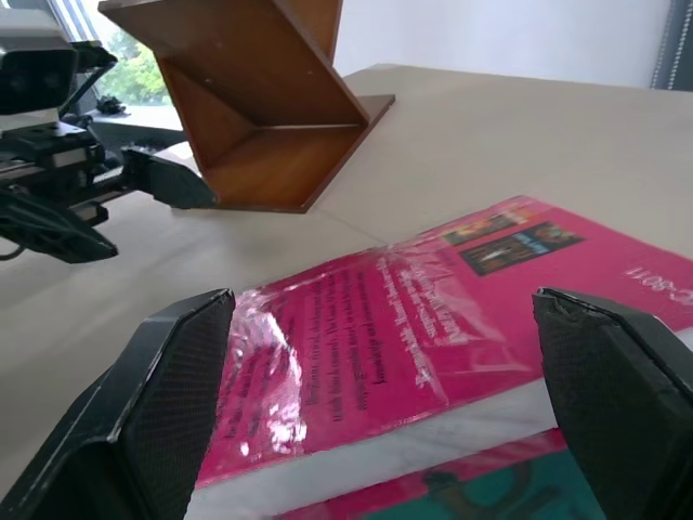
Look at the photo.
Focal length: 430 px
Determine whether the spot at pixel <584, 228> or the spot at pixel <200, 224> is closer to the camera. The spot at pixel <584, 228>
What depth would a depth sensor at the camera report for the spot at pixel <362, 366> (cm)? Round it. Roughly 15 cm
Which is nearest the camera out of the spot at pixel <157, 31> and the spot at pixel <61, 134>? The spot at pixel <61, 134>
farther from camera: the spot at pixel <76, 197> than the spot at pixel <375, 406>? Yes
Straight-line distance, the spot at pixel <362, 366> to the spot at pixel <584, 228> (cm)? Round it. Roughly 12 cm
If you stretched a string from the spot at pixel <375, 406> straight to the spot at pixel <157, 31>, how long would it be (cm)? Round it. Roughly 36 cm
